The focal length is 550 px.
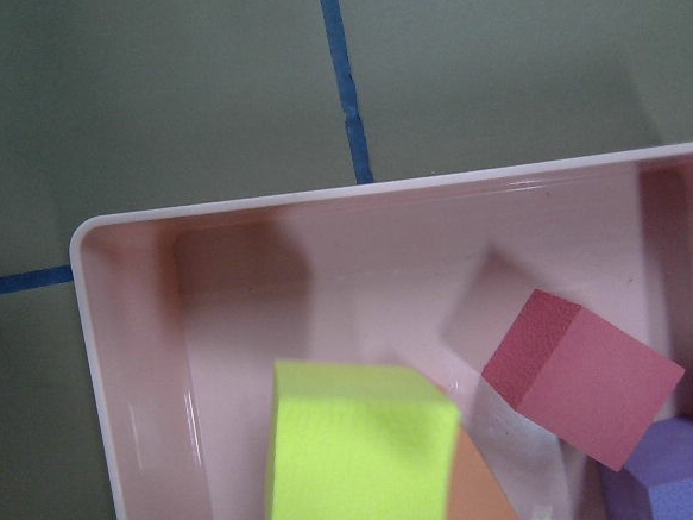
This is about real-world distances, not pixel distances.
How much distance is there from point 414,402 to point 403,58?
22.0 centimetres

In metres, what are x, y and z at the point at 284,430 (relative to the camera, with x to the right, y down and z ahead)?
(-0.018, 0.050, 0.163)

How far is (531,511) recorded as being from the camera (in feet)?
1.13

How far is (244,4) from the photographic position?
1.025 ft

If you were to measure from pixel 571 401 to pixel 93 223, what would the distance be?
0.773ft

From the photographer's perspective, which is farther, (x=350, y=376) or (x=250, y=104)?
(x=250, y=104)

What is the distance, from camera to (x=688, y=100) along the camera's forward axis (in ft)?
1.07

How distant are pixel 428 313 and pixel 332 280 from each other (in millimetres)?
61

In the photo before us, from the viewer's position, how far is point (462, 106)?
321mm

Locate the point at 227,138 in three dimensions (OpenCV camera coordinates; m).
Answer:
(-0.069, -0.070, 0.319)

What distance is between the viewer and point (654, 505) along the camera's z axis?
0.926 feet

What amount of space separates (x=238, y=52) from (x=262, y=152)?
0.06 m

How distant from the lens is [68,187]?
12.52 inches

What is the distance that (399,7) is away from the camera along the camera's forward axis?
315 millimetres

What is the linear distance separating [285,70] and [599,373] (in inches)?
9.15

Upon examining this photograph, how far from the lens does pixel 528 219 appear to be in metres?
0.33

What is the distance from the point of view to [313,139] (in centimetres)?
32.0

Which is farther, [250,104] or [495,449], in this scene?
[495,449]

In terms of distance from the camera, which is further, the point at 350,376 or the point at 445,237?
the point at 445,237

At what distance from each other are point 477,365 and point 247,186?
6.82 inches

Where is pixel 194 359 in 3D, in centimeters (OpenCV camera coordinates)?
(-9.1, 6.0, 32.9)
